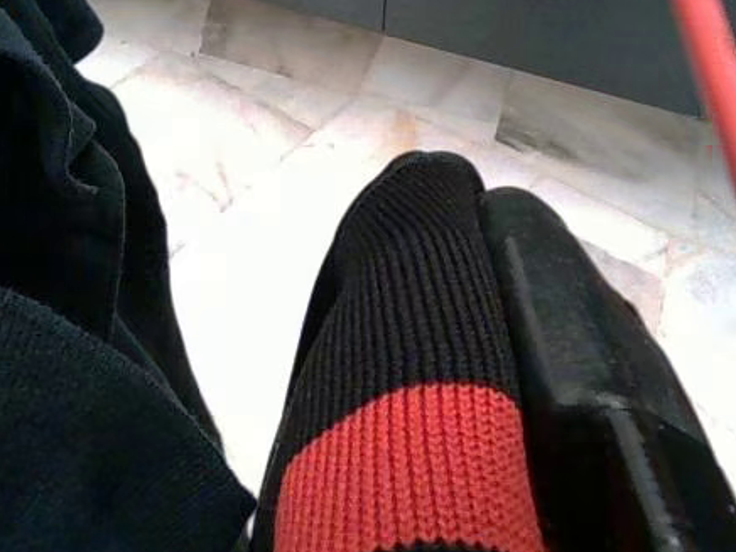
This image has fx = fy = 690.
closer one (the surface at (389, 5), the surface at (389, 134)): The surface at (389, 5)
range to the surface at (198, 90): 111.9 centimetres
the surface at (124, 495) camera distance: 8.9 centimetres
